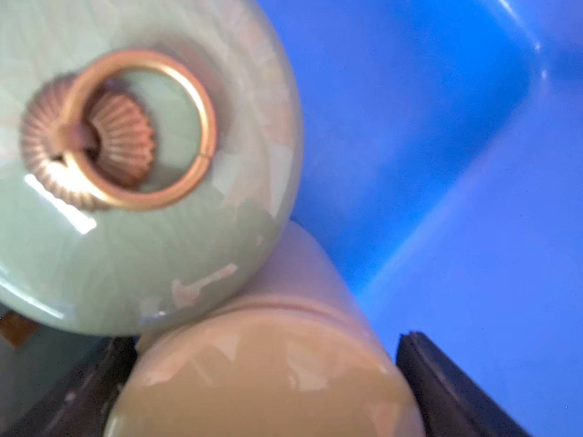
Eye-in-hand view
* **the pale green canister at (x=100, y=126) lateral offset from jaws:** left: 0.029 m
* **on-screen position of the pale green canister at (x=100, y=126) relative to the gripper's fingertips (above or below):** above
